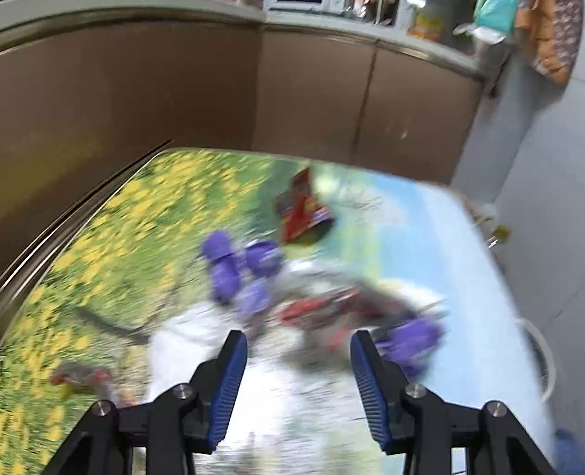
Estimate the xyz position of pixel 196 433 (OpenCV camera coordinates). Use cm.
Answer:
(-2.7, 5.3, 6.1)

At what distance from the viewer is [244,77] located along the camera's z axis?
0.941 metres

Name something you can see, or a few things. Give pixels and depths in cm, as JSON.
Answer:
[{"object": "red packet", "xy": [303, 209], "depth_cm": 31.0}]

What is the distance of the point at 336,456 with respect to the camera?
0.500ft

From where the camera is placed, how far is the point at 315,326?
0.608 ft

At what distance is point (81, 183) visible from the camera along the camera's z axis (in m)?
0.393

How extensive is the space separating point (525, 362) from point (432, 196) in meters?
0.329

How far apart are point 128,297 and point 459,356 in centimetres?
32.7

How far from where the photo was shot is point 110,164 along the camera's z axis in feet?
1.508

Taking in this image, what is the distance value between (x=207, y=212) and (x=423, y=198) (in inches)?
13.91

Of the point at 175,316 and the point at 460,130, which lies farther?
the point at 460,130

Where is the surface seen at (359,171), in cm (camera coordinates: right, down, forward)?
(12.1, -12.1, 49.8)

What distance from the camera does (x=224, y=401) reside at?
0.078 metres

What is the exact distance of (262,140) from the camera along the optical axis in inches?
48.56

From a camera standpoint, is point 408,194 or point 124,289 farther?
point 408,194

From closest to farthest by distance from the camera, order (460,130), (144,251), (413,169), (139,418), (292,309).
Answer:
(139,418) → (292,309) → (144,251) → (460,130) → (413,169)

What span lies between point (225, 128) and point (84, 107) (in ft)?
2.041

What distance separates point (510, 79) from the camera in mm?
644
